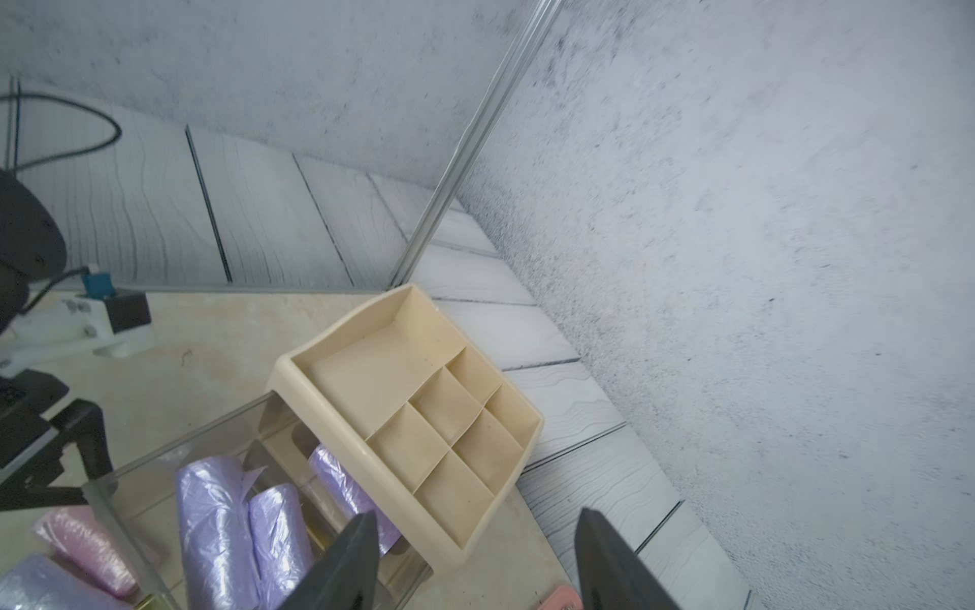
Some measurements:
The physical width of the beige organiser comes out to 20.0 cm.
The nearer to the camera, of the purple roll @ (353, 500) and the lilac roll @ (282, 547), is the lilac roll.
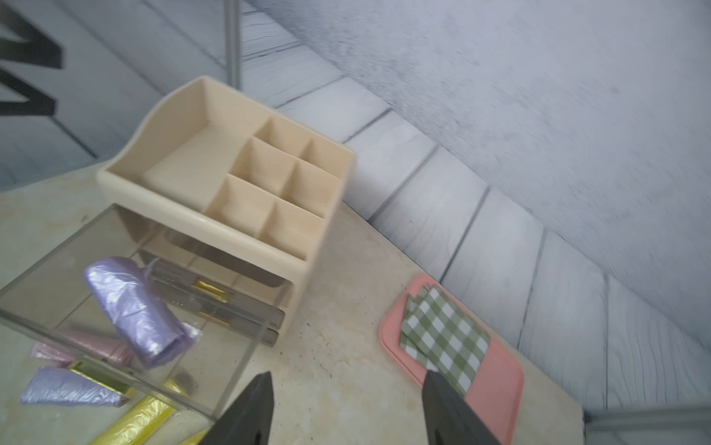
The nearer to the camera, of the beige organiser and the purple roll @ (159, 337), is the purple roll.
